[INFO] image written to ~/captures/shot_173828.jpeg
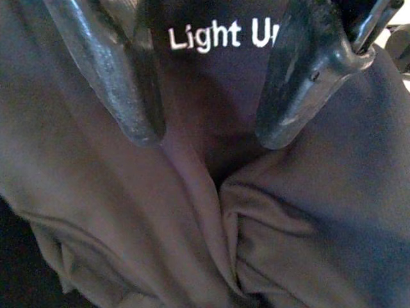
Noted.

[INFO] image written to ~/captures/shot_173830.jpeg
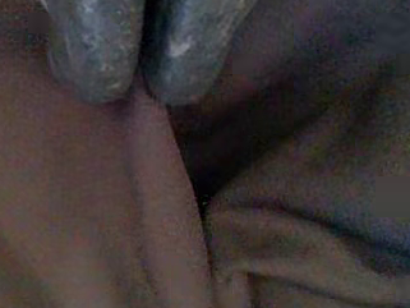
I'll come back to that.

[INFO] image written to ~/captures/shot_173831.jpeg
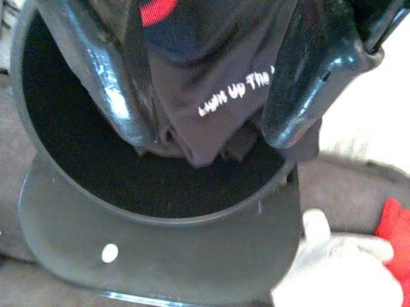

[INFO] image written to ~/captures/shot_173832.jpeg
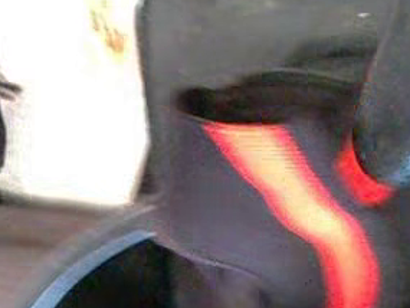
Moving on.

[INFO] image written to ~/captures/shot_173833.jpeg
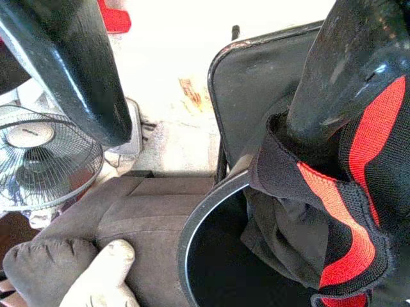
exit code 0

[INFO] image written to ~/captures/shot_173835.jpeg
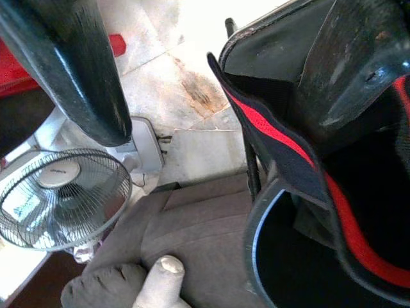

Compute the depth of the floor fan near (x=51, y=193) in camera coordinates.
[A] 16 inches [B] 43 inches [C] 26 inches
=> C
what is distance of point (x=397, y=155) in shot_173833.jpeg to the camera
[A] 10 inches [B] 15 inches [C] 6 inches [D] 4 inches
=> D
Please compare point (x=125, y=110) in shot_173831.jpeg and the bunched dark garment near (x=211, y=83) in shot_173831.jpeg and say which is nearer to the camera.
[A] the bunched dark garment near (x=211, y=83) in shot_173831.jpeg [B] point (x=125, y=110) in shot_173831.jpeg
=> B
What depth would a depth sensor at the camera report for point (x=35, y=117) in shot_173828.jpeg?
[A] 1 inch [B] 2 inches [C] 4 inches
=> C
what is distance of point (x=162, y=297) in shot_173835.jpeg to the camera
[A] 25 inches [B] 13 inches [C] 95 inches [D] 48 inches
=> A
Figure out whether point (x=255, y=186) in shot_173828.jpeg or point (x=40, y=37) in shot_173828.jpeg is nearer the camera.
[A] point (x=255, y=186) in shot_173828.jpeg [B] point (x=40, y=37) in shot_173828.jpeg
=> B
